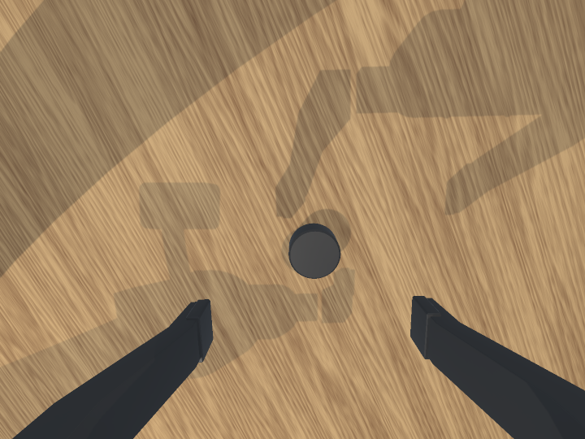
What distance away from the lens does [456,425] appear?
284mm

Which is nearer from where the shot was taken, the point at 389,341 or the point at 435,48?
the point at 435,48

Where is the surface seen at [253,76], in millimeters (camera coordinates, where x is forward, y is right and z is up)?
(220, -27, 100)

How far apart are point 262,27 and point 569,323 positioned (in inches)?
13.12

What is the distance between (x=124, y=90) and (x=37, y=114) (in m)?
0.07

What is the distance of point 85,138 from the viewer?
0.757ft

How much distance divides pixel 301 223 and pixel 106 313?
0.18 meters

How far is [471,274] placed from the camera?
252mm

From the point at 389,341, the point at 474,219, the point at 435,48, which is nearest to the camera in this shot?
the point at 435,48

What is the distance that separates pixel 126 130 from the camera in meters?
0.23

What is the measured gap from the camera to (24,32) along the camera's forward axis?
0.21 meters

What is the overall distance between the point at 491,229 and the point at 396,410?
17.7 centimetres

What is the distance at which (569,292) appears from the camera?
0.26 m

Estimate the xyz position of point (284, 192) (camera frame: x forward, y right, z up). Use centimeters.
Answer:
(23.8, -0.6, 2.1)

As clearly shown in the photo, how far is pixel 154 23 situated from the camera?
0.21 metres

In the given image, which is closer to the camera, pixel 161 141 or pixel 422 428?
pixel 161 141

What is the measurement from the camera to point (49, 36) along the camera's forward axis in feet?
0.71

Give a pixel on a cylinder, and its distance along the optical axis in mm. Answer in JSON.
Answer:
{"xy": [314, 251], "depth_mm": 227}
